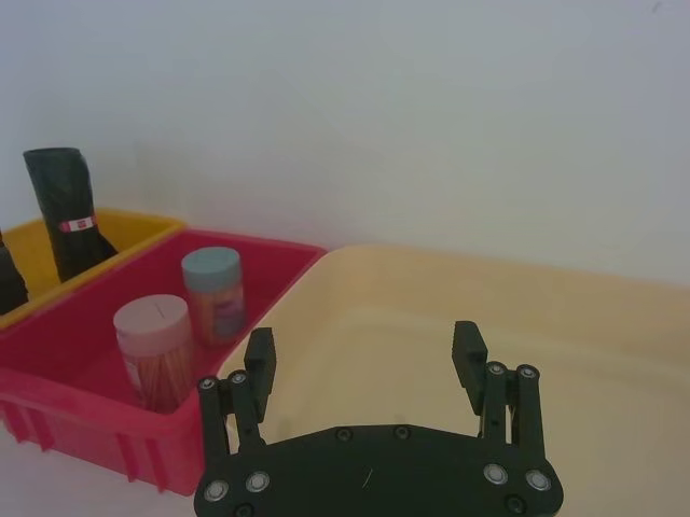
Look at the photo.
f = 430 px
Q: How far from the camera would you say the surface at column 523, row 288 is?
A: ~376 millimeters
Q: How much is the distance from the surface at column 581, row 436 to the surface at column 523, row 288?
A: ~128 millimeters
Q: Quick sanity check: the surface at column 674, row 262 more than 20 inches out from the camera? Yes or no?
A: No
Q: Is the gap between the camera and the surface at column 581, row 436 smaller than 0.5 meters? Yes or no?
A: Yes
